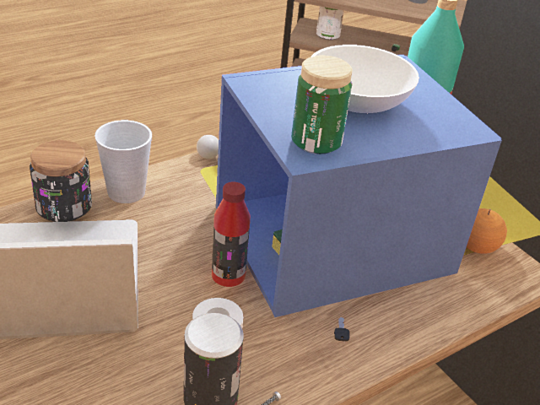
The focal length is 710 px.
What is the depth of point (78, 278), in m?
0.821
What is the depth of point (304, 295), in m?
0.983
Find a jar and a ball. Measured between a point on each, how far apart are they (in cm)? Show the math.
Jar: pixel (321, 104), depth: about 83.3 cm
Ball: pixel (207, 147), depth: about 125.2 cm
Gap across the image: about 17.1 cm
Depth gap = 125.2 - 83.3 = 41.9 cm
Straight-line distance = sqrt(gap across the image^2 + depth gap^2) = sqrt(17.1^2 + 41.9^2) = 45.3 cm
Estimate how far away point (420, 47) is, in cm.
117.7
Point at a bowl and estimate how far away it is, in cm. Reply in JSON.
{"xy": [375, 77], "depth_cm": 102.9}
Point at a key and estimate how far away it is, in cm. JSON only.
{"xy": [342, 332], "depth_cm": 97.2}
